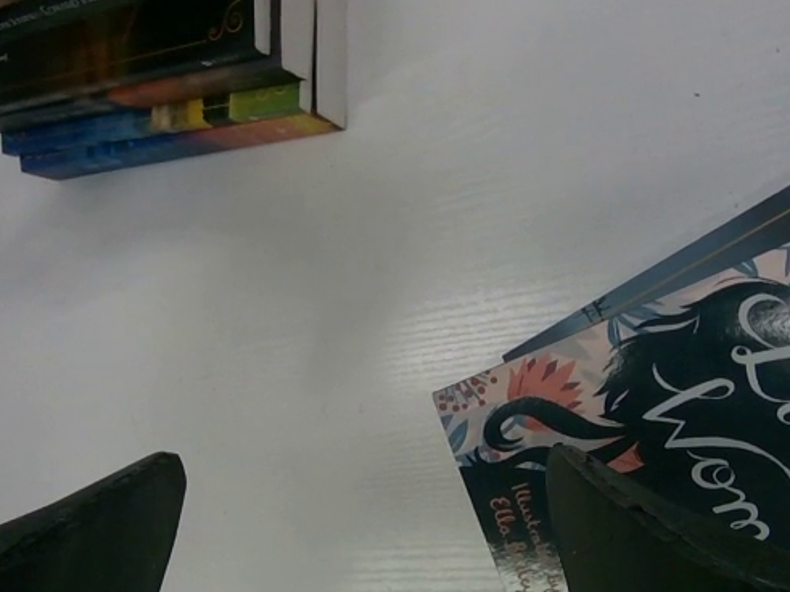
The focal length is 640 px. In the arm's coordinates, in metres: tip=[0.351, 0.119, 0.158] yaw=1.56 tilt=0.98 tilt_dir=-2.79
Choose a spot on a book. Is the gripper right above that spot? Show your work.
Book: pixel (280, 100)
Spot straight below the gripper: (494, 437)
Gap right in the image: about -0.094 m
Gap up in the image: about 0.145 m
Image right, in the arm's axes = (cos(yaw), sin(yaw)) = (cos(1.56), sin(1.56)) = (0.011, 1.000)
Image up, in the arm's axes = (-sin(yaw), cos(yaw)) = (-1.000, 0.011)
Move = gap right * image right + gap up * image up = -0.094 * (0.011, 1.000) + 0.145 * (-1.000, 0.011) = (-0.146, -0.092) m
Goal = tip + move = (0.351, 0.119) + (-0.146, -0.092) = (0.205, 0.027) m
Distance to move = sqrt((-0.146)^2 + (-0.092)^2) = 0.173 m
Lined up (within 0.02 m)? 0.173 >= 0.02, so no
